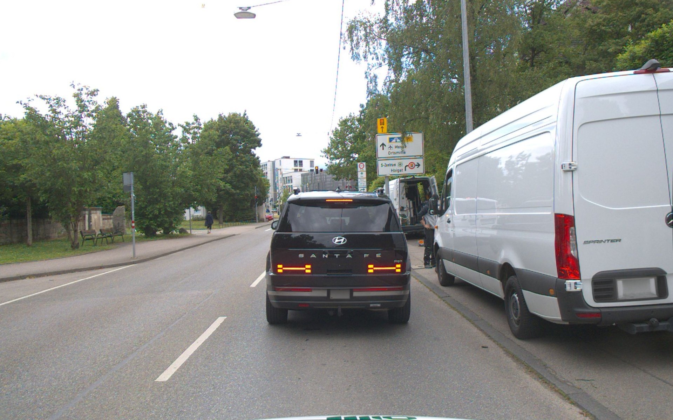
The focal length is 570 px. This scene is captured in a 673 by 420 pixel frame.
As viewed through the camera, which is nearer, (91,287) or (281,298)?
(281,298)

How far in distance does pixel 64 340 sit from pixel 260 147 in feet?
184

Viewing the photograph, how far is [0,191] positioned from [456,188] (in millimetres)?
26990

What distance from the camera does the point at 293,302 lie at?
262 inches

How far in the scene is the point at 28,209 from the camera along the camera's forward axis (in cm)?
2950

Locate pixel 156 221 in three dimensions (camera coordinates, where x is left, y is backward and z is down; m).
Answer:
(11.02, -33.56, 0.85)

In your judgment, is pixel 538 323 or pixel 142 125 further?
pixel 142 125

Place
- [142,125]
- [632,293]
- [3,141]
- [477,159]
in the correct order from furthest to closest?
1. [142,125]
2. [3,141]
3. [477,159]
4. [632,293]

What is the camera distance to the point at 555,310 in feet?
18.3

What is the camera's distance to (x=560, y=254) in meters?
5.25

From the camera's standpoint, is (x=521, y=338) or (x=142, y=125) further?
(x=142, y=125)

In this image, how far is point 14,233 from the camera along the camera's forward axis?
29.6 metres

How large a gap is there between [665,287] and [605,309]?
58cm

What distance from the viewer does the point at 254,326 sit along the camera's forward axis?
7300 millimetres

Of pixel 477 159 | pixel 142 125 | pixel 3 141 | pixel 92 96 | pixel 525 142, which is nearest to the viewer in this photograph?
pixel 525 142

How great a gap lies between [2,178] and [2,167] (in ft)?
1.83

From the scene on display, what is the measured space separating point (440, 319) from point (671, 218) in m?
3.54

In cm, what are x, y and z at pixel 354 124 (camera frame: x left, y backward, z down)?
(-139, -6458, -898)

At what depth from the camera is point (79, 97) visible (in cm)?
2266

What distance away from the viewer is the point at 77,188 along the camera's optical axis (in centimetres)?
2215

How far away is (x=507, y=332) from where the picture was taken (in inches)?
267

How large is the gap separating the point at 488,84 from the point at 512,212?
48.1 ft

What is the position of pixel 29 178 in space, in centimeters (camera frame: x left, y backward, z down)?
(1236, -2236, -106)
